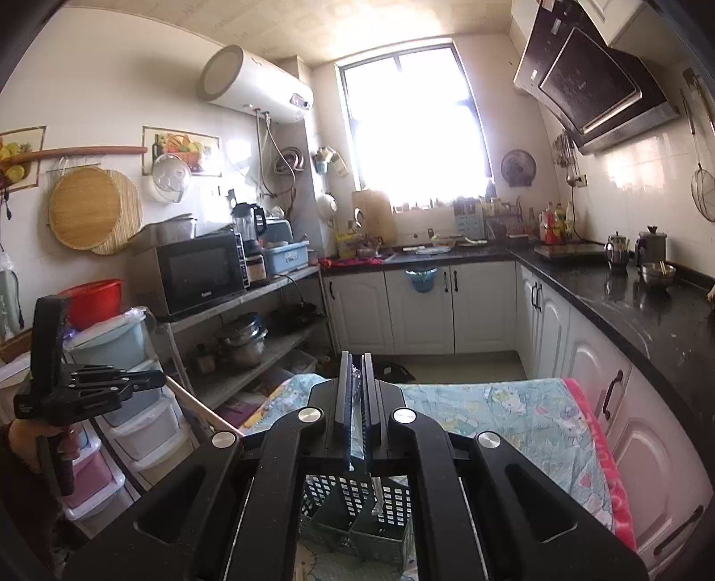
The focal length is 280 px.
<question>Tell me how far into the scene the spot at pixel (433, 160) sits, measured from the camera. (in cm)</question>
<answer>197.5 centimeters</answer>
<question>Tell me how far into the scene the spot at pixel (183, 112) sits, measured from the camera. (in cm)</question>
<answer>111.4 centimeters</answer>
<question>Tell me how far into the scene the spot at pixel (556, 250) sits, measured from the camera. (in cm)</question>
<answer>99.4 centimeters</answer>
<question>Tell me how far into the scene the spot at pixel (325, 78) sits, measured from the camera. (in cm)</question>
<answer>198.6 centimeters</answer>
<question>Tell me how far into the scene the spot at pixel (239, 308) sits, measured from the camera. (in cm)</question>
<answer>160.6 centimeters</answer>
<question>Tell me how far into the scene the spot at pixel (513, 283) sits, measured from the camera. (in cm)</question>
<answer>143.6 centimeters</answer>
